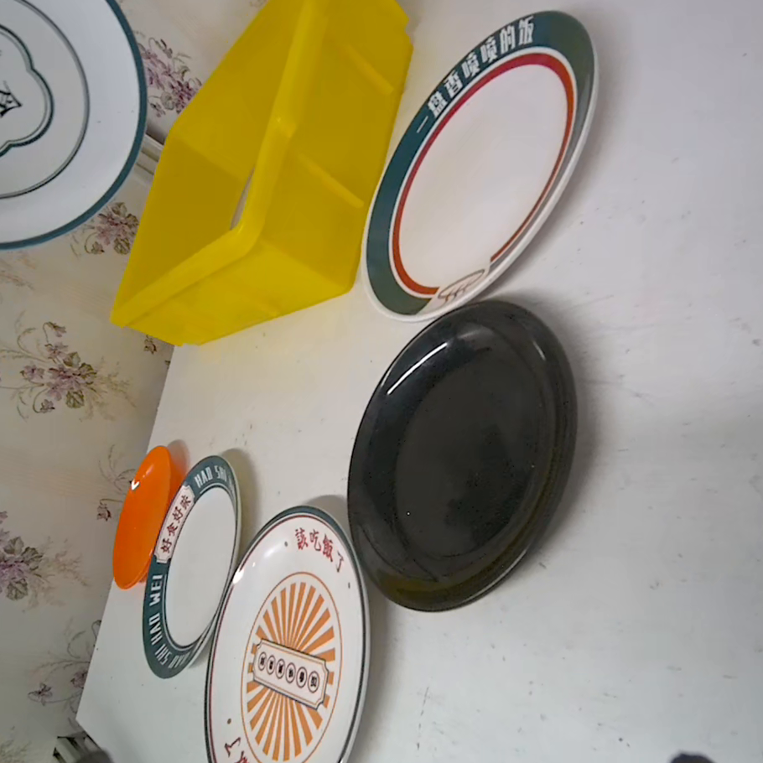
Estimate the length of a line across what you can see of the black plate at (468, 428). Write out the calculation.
Real size ≈ 14.7 cm
Edge pixels: (404, 605), (520, 306)
Size in pixels = √((520 - 404)² + (605 - 306)²) = 321 px
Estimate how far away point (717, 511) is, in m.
0.198
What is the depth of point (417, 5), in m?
0.487
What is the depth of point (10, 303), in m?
0.705
